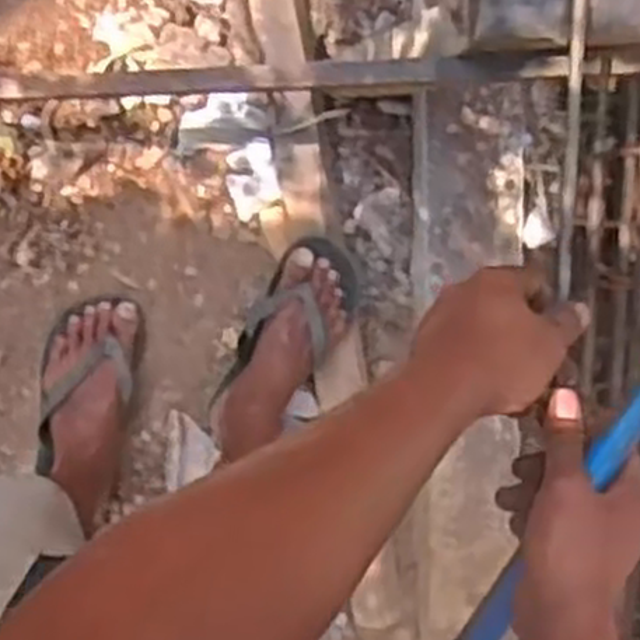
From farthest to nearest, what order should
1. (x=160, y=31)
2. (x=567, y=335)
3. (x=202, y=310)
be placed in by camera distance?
(x=202, y=310) > (x=160, y=31) > (x=567, y=335)

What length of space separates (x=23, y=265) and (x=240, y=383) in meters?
0.292

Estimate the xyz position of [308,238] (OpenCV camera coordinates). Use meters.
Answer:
(-0.014, -0.099, 1.366)

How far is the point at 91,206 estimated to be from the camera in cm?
134.4

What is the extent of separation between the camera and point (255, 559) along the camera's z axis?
393 millimetres

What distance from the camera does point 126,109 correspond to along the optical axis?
128.7 cm

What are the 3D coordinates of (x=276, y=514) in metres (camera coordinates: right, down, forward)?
(-0.016, 0.071, 0.413)

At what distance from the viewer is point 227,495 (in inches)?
15.32

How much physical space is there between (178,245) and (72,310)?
15.1cm

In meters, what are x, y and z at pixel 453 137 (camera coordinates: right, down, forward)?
(0.161, -0.220, 1.351)

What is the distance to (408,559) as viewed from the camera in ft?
4.875

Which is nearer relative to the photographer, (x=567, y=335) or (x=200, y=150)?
(x=567, y=335)

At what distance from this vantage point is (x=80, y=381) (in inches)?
52.70

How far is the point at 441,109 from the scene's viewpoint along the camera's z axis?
134.6 centimetres

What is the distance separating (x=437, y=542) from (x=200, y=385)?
37.5 centimetres

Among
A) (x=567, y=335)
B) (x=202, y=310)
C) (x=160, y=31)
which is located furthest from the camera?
(x=202, y=310)

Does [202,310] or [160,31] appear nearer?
[160,31]

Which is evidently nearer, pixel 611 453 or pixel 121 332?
pixel 611 453

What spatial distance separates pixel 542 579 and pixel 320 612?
216 millimetres

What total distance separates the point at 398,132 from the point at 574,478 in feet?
2.705

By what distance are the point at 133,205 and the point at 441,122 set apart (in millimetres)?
384

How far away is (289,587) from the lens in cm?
40.7

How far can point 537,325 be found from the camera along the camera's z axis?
23.30 inches
